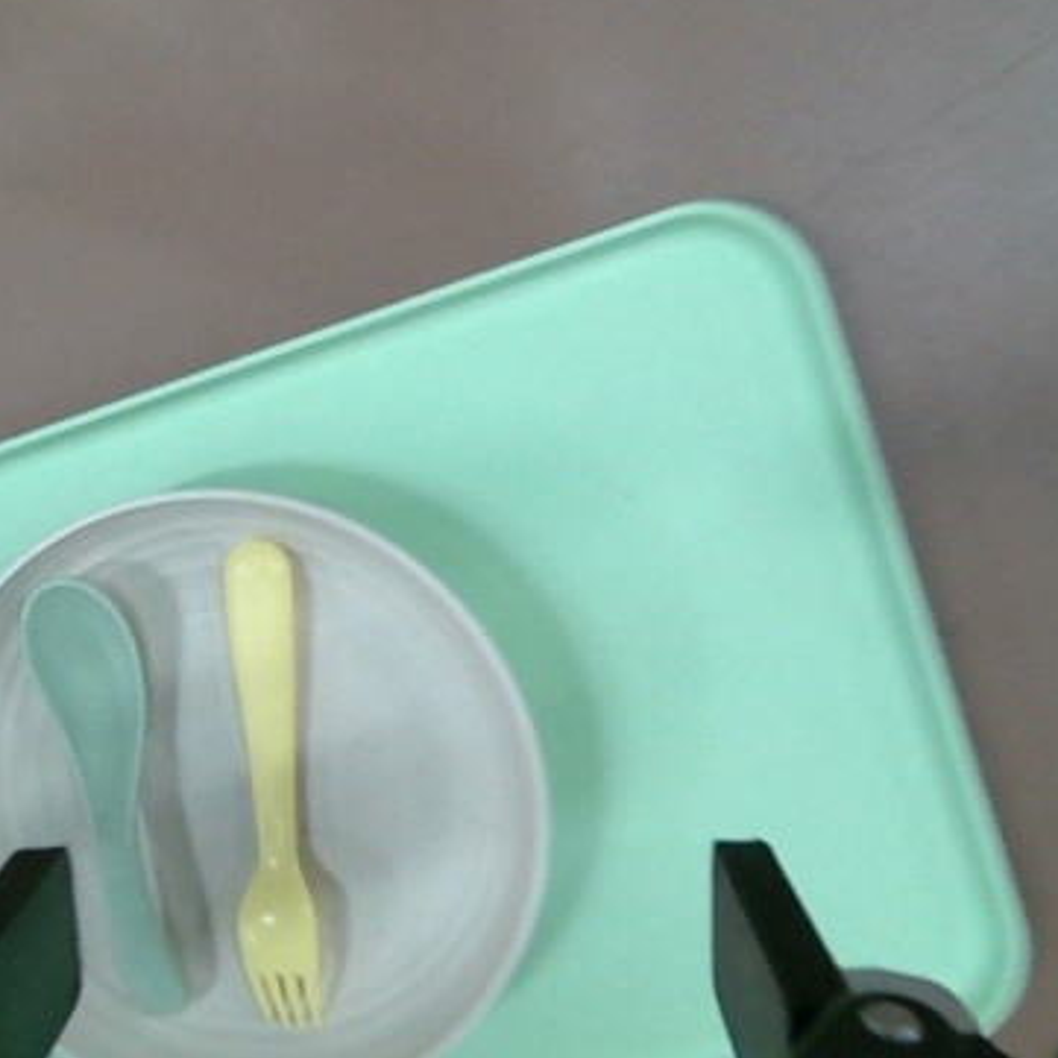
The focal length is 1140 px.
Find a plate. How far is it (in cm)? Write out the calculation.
Location: (420, 757)
Endpoints: (39, 545), (439, 1051)
Size in the image = sqrt((439 - 39)**2 + (1051 - 545)**2) = 645 px
Real size ~ 19.8 cm
Depth = focal length * real size / size in the image = 1140 * 19.8 / 645 = 35.0 cm
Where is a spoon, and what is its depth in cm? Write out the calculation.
Location: (83, 646)
Endpoints: (62, 581), (183, 1004)
Size in the image = sqrt((183 - 62)**2 + (1004 - 581)**2) = 440 px
Real size ~ 14.2 cm
Depth = focal length * real size / size in the image = 1140 * 14.2 / 440 = 36.8 cm
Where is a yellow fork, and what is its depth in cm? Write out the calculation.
Location: (276, 924)
Endpoints: (258, 540), (283, 1023)
Size in the image = sqrt((283 - 258)**2 + (1023 - 540)**2) = 484 px
Real size ~ 15.6 cm
Depth = focal length * real size / size in the image = 1140 * 15.6 / 484 = 36.7 cm
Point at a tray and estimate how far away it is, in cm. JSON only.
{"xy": [611, 432], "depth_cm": 34.3}
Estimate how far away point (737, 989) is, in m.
0.137
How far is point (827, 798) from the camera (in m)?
0.344
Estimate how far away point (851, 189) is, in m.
0.332
